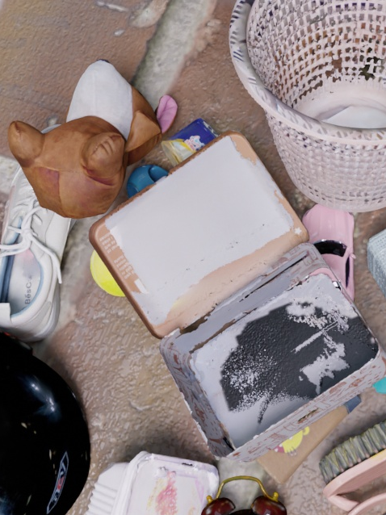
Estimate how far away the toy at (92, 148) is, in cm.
73.6
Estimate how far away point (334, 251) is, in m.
0.726
